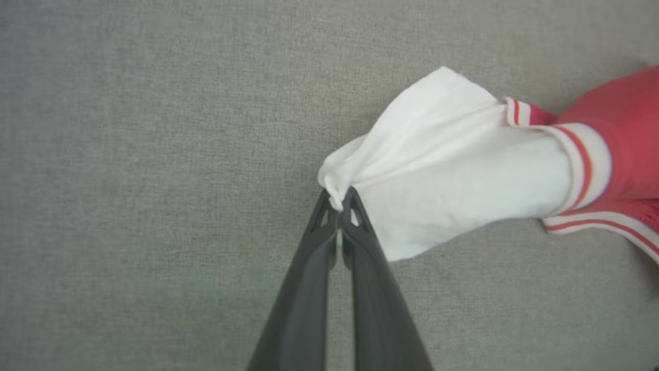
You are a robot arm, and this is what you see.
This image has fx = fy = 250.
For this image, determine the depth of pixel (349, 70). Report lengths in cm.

Around 15.0 centimeters

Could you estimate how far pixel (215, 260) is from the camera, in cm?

Around 12.8 centimeters

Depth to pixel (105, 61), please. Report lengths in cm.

Around 13.0 centimeters

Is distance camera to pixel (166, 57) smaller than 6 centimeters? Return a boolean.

False

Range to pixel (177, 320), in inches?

Around 4.9 inches

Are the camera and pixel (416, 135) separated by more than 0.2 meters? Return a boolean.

False

